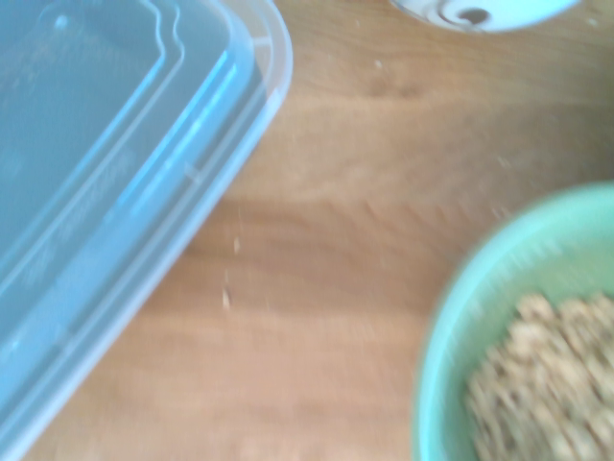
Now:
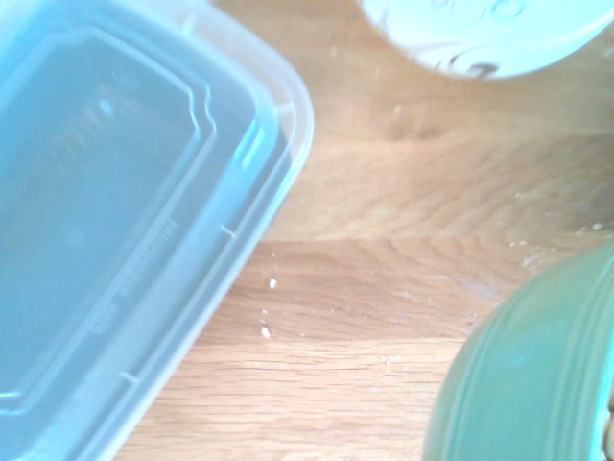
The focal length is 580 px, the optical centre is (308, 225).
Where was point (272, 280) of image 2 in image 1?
[237, 244]
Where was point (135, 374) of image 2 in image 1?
[72, 333]
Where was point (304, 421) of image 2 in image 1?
[266, 401]
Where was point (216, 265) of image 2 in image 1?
[176, 211]
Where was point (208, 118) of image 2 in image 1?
[173, 39]
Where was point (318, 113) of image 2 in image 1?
[292, 63]
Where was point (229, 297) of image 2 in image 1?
[187, 256]
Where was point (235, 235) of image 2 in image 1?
[198, 181]
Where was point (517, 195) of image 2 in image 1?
[501, 163]
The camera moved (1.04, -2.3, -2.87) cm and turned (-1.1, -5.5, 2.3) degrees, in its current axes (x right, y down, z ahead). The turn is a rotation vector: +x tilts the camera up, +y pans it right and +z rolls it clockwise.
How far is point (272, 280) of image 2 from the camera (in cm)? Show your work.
Same point in image 1: (237, 244)
Lens distortion: small
With the camera's turn undone = (237, 244) rotated by (1.1, 5.5, -2.3) degrees = (294, 234)
Disparity in y = 234 - 280 = -46 px
Pixels from centre = 234 - 225 = 9 px
Depth = (focal length * move down - pixels from centre * move ahead) / disparity = (580 * (-2.3) - 9 * (-2.87)) / (-46) = (-1334 - (-25.83)) / (-46) = -1308.17 / (-46) = 28.4 cm
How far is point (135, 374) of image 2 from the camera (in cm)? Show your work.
Same point in image 1: (72, 333)
Lens distortion: small
With the camera's turn undone = (72, 333) rotated by (1.1, 5.5, -2.3) degrees = (139, 326)
Disparity in y = 326 - 374 = -48 px
Pixels from centre = 326 - 225 = 101 px
Depth = (focal length * move down - pixels from centre * move ahead) / disparity = (580 * (-2.3) - 101 * (-2.87)) / (-48) = (-1334 - (-289.87)) / (-48) = -1044.13 / (-48) = 21.8 cm
